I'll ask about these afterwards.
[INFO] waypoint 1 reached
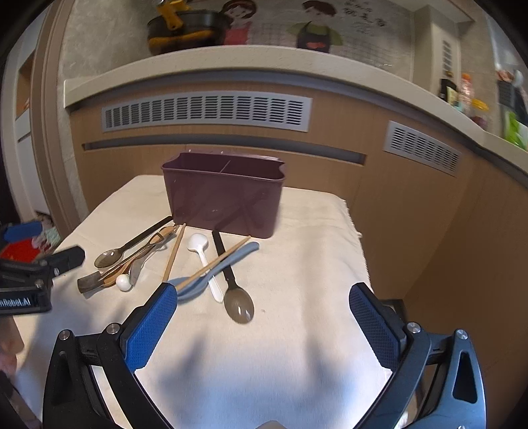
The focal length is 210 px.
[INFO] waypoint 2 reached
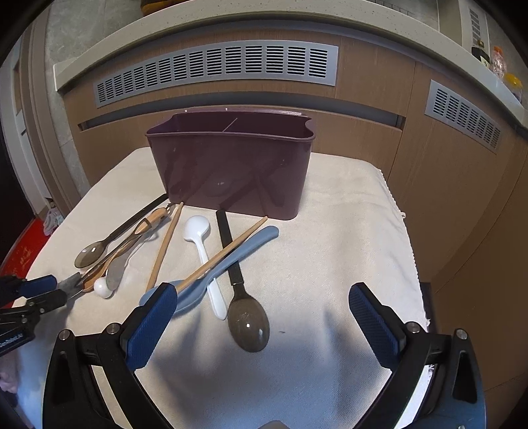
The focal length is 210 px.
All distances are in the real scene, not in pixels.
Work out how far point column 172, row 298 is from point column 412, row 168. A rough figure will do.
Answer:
Roughly 481 mm
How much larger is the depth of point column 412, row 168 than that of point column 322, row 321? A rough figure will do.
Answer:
Roughly 207 mm
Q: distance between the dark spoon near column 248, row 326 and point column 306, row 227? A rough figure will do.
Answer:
Roughly 129 mm
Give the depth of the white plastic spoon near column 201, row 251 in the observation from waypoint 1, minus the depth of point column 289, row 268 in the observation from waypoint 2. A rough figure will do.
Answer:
89 mm
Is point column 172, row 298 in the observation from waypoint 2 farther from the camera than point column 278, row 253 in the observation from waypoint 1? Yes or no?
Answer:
No
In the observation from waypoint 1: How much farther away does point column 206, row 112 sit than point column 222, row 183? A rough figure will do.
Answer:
Roughly 146 mm
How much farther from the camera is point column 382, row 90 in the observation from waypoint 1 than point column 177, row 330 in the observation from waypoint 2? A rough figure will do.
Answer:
187 mm
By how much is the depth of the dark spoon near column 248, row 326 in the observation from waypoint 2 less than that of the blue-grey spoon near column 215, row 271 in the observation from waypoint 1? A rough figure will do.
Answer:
103 mm
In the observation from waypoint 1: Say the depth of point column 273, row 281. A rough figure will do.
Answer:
Roughly 251 mm
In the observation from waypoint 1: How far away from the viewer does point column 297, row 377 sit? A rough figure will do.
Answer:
Roughly 146 mm
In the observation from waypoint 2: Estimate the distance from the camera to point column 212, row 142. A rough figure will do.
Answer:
Roughly 185 mm
